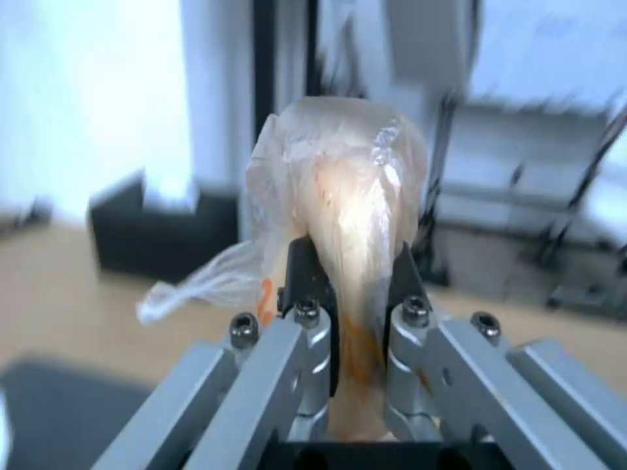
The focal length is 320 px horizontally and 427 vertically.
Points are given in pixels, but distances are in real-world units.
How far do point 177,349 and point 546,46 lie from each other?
8.733 ft

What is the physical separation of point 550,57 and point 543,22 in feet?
0.605

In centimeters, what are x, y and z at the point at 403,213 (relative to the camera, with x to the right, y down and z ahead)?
(3.2, -0.5, 11.5)

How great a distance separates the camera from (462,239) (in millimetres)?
2672

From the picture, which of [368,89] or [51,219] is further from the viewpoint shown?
[368,89]

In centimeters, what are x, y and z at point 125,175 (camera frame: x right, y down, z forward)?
(-36.0, -8.3, 60.4)

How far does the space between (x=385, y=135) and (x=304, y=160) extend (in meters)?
0.032

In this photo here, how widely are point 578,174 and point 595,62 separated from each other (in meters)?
0.682

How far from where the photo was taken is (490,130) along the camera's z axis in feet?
8.284

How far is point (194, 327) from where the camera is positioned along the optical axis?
17.64 inches

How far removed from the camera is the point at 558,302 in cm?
205.9

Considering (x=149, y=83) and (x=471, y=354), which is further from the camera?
(x=149, y=83)

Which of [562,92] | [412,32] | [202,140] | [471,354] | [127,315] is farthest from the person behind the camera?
[562,92]

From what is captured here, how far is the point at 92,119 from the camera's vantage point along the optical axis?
58.1 centimetres

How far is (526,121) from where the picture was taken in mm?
2456

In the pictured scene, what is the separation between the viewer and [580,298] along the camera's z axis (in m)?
2.132

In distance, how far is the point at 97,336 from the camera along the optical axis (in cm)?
42.5
